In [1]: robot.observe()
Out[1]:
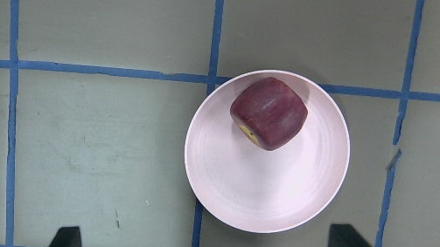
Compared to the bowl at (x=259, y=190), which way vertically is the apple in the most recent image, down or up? up
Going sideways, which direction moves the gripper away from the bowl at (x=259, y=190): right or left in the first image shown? left
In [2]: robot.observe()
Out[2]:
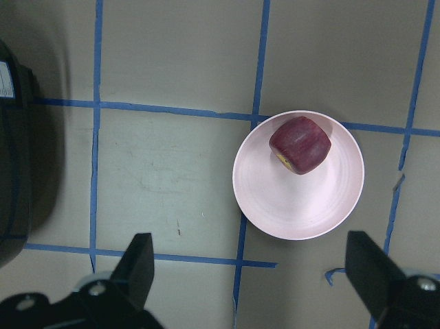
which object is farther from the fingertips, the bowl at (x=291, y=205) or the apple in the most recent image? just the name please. the bowl
